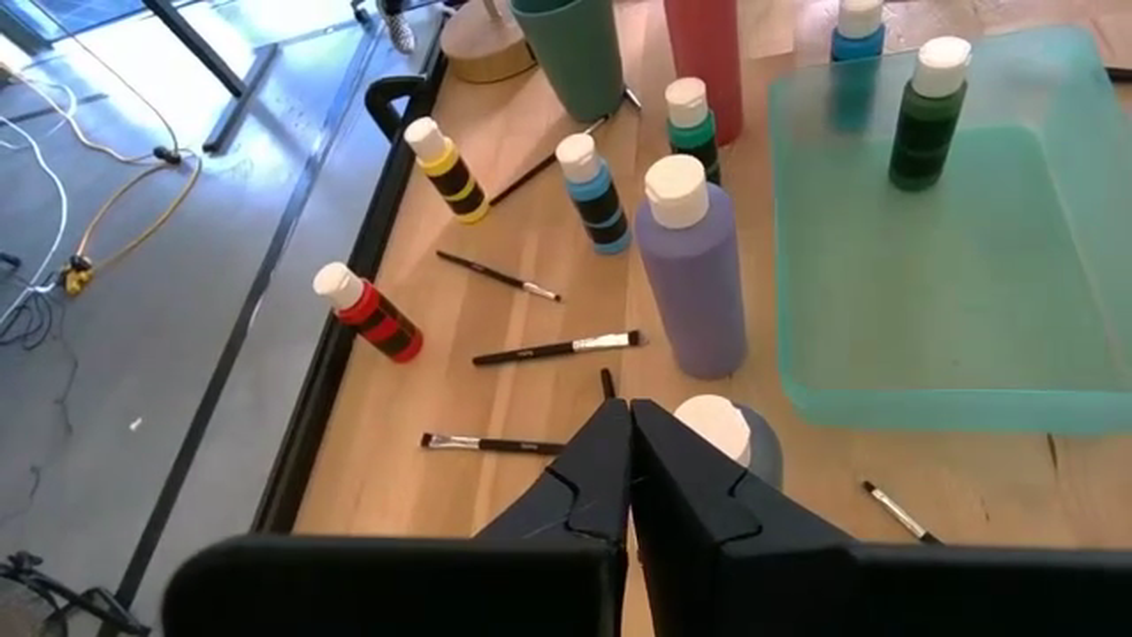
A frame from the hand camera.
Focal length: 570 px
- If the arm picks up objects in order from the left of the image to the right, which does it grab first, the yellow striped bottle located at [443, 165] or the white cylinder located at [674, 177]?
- the yellow striped bottle
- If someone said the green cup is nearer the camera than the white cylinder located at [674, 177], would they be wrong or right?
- wrong
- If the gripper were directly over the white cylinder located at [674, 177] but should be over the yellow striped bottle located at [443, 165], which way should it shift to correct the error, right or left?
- left
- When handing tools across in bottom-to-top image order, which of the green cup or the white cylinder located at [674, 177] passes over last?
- the green cup
